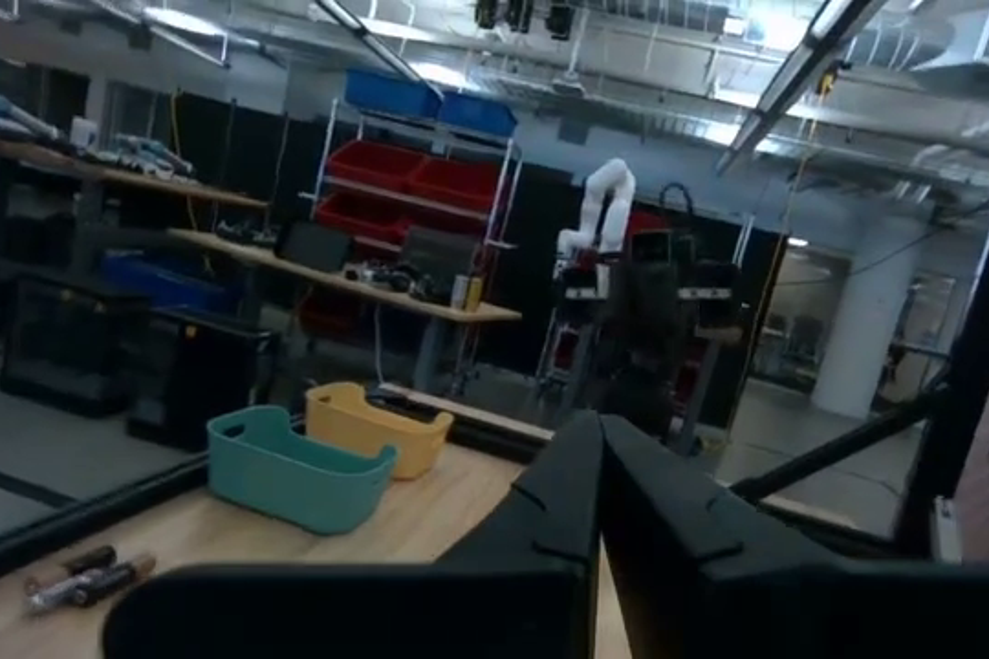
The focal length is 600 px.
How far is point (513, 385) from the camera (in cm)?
391.7
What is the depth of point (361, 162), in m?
3.365
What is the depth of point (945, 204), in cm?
374.1
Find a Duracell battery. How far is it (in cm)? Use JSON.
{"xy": [116, 577], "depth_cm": 37.0}
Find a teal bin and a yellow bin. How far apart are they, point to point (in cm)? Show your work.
Teal bin: pixel (310, 484), depth ≈ 48.7 cm
Yellow bin: pixel (347, 423), depth ≈ 62.9 cm
Offset across the image ≈ 3.3 cm
Depth offset = 62.9 - 48.7 = 14.2 cm
Straight-line distance = √(offset across the image² + depth offset²) = √(3.3² + 14.2²) = 14.6 cm
